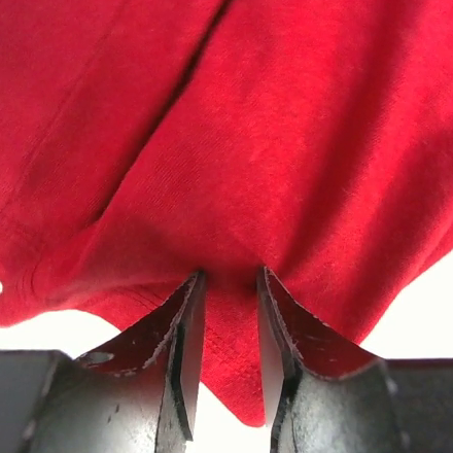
<question>The crimson cloth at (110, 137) right of the gripper?</question>
<answer>Nope.</answer>
<question>find the forward offset of the crimson cloth from the fingertips along the approach axis</question>
<answer>Roughly 0.015 meters.</answer>
